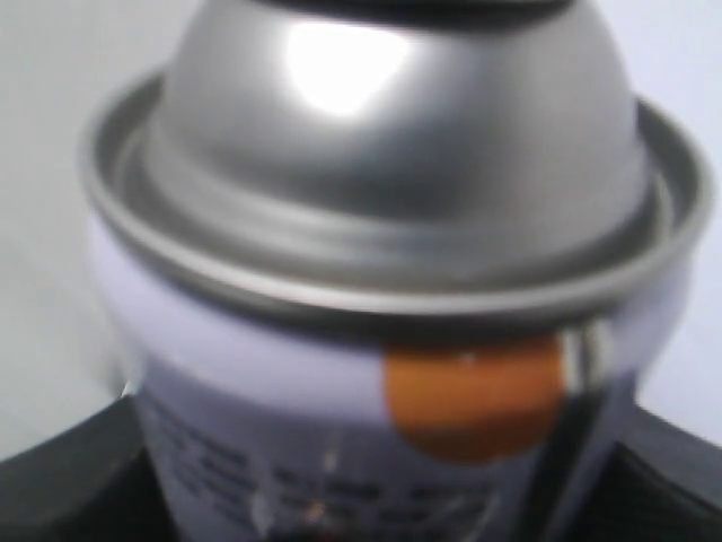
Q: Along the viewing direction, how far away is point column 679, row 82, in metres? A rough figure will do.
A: It's roughly 0.18 m from the lens.
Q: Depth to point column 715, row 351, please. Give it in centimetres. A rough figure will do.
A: I'd say 16 cm.
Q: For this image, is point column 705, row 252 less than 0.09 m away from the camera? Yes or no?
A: no
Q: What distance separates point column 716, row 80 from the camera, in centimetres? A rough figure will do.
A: 17 cm or so.
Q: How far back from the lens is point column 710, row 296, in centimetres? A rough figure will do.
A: Depth: 16 cm.
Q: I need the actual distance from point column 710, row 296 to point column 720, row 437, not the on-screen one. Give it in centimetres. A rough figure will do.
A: It's about 4 cm.
